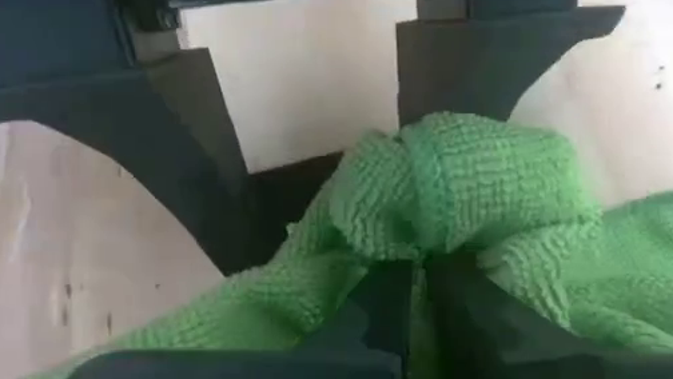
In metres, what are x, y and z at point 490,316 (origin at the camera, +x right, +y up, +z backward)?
(0.024, -0.020, -0.065)

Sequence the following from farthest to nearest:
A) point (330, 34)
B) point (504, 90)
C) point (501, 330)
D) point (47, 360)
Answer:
point (330, 34) > point (47, 360) > point (504, 90) > point (501, 330)

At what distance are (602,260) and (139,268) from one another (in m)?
0.134

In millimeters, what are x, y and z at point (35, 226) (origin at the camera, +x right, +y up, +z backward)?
(-92, -11, -140)

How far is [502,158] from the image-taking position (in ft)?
0.309

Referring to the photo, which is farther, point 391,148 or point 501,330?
point 391,148

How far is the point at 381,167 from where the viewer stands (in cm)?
9.7

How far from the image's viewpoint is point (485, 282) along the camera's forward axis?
0.079 meters

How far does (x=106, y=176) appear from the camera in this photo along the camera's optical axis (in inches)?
5.65

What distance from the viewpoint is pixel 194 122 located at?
0.307ft

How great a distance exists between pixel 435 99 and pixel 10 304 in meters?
0.134

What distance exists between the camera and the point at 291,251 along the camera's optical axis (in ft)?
0.354

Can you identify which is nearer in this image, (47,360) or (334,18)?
(47,360)

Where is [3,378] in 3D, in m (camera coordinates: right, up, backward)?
(-0.092, -0.052, -0.126)

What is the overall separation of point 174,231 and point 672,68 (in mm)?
177

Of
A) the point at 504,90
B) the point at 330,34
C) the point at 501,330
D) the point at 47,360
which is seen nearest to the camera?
the point at 501,330

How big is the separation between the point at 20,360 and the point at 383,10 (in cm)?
15.8

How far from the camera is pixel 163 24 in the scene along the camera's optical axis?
0.310ft

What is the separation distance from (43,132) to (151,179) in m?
0.080

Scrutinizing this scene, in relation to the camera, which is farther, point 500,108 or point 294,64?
point 294,64

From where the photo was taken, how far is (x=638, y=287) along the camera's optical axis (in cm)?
11.4

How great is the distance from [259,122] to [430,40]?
7.3 centimetres

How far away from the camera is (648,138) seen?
0.135 metres
